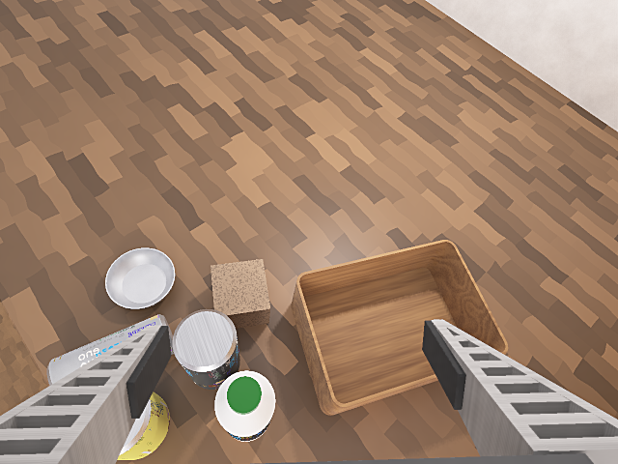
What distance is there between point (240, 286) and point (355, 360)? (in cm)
18.5 centimeters
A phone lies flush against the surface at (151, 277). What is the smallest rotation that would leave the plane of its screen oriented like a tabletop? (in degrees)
0 degrees
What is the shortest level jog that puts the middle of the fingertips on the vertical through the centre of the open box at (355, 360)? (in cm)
19.9 centimeters
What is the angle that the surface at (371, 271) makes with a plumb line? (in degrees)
0 degrees
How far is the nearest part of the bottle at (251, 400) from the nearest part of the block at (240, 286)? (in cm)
8.0 centimeters
